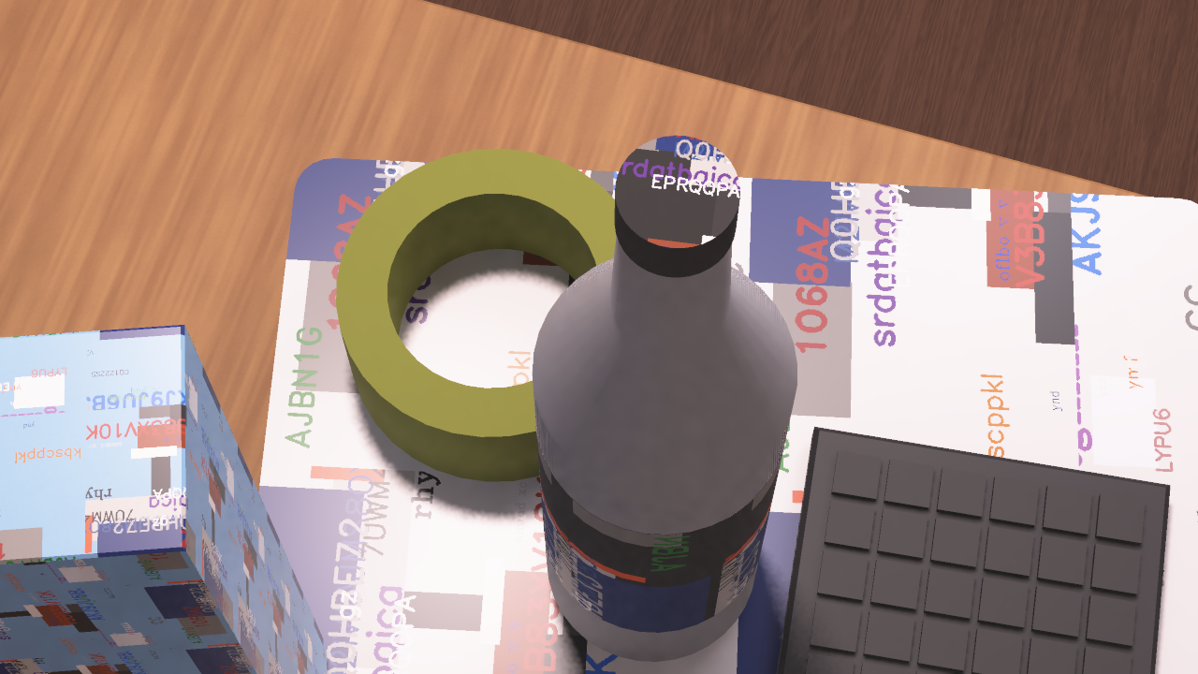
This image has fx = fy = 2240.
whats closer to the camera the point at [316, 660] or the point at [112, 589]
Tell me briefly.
Should be the point at [112, 589].
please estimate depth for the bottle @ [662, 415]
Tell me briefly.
Maybe 23.8 inches.
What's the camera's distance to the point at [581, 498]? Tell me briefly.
The camera is 25.9 inches from the point at [581, 498].
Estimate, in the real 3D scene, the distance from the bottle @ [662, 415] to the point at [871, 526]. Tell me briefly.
Around 8.5 inches.
